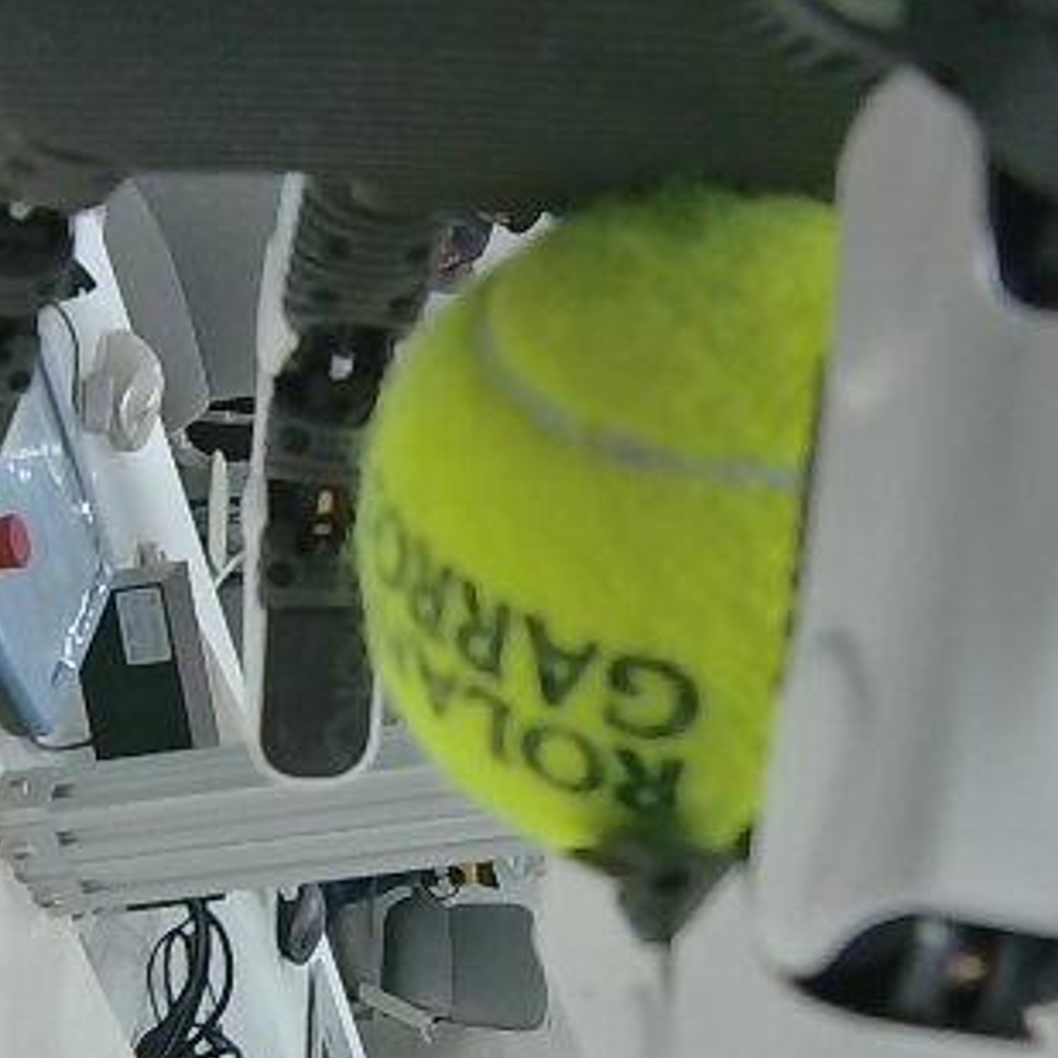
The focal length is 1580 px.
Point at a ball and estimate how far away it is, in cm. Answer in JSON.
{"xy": [580, 515], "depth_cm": 10.7}
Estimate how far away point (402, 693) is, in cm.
12.1
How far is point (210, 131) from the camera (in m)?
0.104
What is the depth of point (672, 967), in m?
0.098
